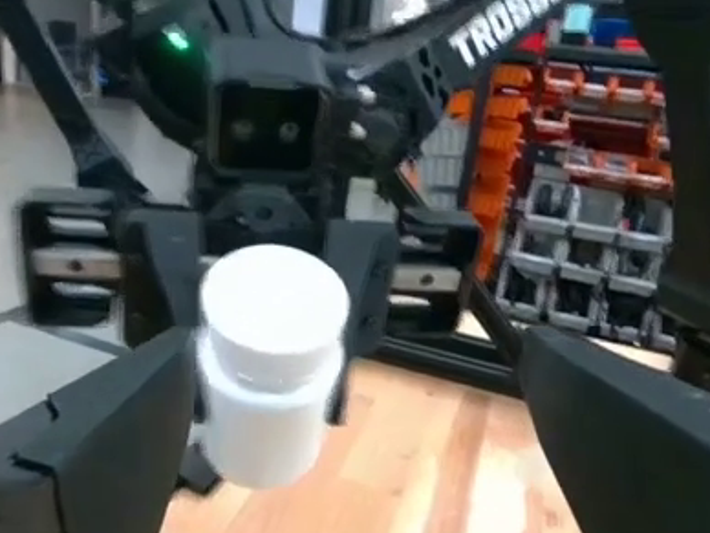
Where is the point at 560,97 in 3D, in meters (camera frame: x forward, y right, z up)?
(2.039, 0.684, 0.566)

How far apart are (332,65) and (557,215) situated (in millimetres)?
1974

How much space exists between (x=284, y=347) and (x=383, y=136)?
0.19 m

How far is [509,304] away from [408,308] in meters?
2.02

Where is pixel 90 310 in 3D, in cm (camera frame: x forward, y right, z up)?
(23.5, -10.9, -1.8)

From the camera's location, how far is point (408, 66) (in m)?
0.31

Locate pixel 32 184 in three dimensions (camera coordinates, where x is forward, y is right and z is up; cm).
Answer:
(404.8, -233.3, 59.3)

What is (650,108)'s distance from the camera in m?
1.93

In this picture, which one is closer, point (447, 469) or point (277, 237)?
point (277, 237)

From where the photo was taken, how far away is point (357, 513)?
0.40 metres

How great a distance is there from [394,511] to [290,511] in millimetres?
71

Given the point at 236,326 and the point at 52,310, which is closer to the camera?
the point at 236,326

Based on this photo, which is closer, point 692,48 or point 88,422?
point 88,422

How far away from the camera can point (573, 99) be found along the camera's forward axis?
202.3 cm

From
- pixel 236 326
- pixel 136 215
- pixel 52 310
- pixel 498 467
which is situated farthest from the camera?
pixel 498 467

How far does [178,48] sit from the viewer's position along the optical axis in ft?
0.86

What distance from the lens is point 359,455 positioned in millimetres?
457

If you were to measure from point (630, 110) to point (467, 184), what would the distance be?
2.332 feet

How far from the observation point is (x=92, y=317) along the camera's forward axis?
23.5cm

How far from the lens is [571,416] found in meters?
0.09

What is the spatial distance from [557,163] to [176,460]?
219.1 centimetres

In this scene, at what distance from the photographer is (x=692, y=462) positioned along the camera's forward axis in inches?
2.74

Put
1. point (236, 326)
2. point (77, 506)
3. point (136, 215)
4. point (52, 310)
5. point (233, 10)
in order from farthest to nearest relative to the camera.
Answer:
point (233, 10) → point (52, 310) → point (136, 215) → point (236, 326) → point (77, 506)
